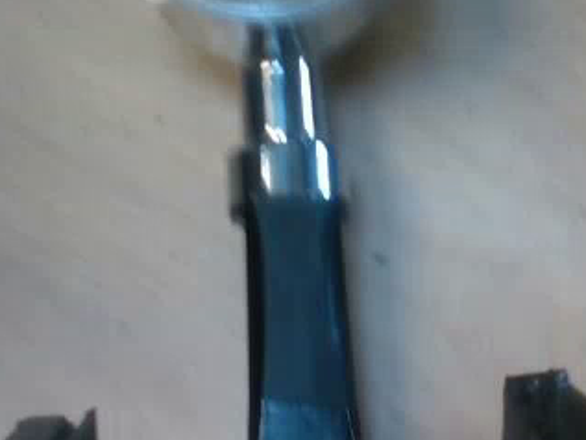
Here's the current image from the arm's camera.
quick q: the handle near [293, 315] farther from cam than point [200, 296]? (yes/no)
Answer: no
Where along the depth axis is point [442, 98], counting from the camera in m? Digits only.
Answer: 0.276
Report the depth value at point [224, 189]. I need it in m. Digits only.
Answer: 0.272
